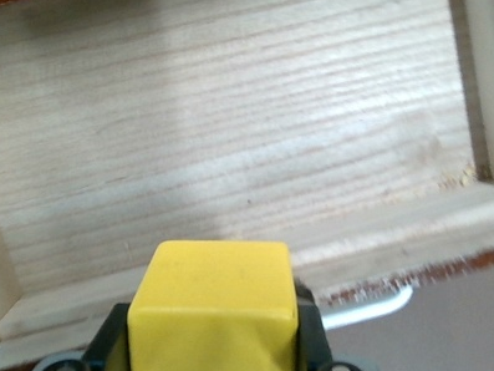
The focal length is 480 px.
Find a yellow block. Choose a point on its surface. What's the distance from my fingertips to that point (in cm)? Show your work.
Where the fingertips would meet: pixel (219, 331), depth ≈ 16.4 cm
Yellow block: pixel (213, 313), depth ≈ 13.4 cm
Ahead = object depth − fingertip depth = 13.4 − 16.4 = -3.0 cm
Right of the fingertips ≈ 0.0 cm
Down from the fingertips ≈ -1.6 cm
Straight-line distance = √(ahead² + right² + down²) = √((-3.0)² + 0.0² + (-1.6)²) = 3.4 cm
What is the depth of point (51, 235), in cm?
28.8
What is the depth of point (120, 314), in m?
0.146
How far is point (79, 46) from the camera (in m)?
0.272
